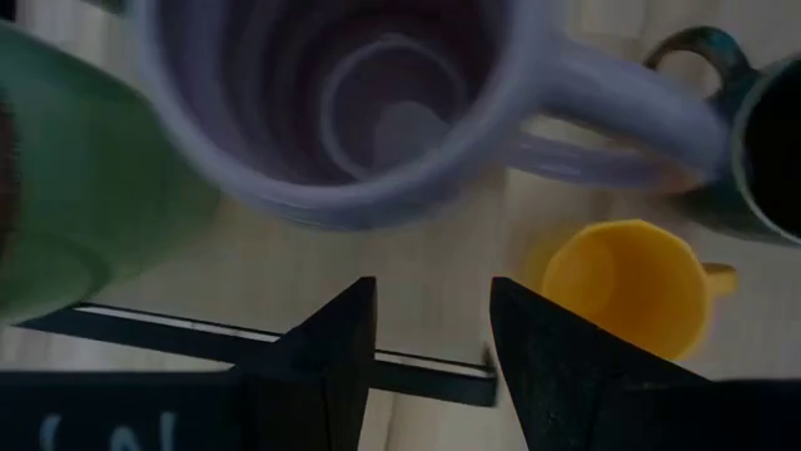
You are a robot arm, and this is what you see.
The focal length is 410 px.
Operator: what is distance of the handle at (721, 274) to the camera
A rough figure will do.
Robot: 23 centimetres
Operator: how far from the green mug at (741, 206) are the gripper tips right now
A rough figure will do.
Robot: 19 centimetres
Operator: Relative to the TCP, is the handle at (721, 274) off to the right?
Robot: Yes
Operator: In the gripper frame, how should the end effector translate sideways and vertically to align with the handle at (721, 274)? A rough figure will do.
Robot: 17 centimetres to the right, 5 centimetres down
